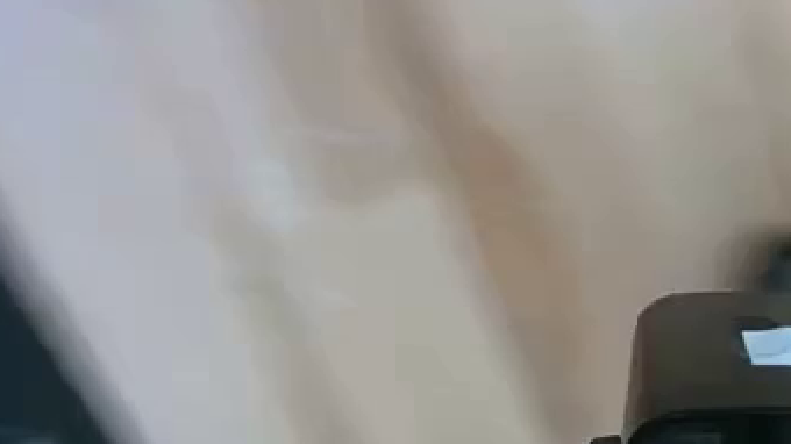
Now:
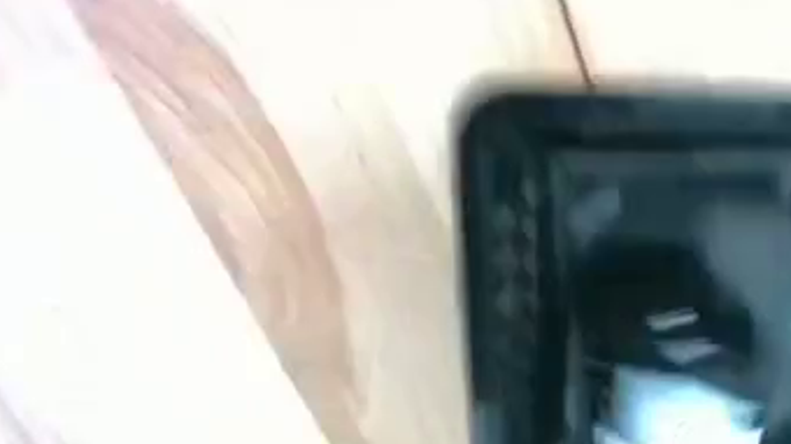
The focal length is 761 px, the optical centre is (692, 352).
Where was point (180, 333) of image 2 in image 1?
[482, 393]
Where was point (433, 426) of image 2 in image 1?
out of view
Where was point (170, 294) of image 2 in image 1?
[481, 361]
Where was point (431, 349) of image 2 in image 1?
hidden
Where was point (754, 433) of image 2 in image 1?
out of view
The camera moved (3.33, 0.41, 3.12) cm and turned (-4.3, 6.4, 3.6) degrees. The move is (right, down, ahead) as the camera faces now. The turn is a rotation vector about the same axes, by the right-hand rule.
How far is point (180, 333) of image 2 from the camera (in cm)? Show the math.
In image 1: (482, 393)
Lens distortion: small
Without the rotation = (482, 393) rotated by (4.3, -6.4, -3.6) degrees = (389, 353)
Disparity in x = 389 - 180 = 209 px
Pixels from centre = 389 - 692 = -303 px
Depth = (focal length × move right - pixels from centre × move ahead) / disparity = (761 × 3.33 - (-303) × 3.12) / 209 = (2534.13 - (-945.36)) / 209 = 3479.49 / 209 = 16.6 cm
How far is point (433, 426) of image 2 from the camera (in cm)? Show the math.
In image 1: out of view, so can't triangulate
Depth by eye ≈ 18.0 cm
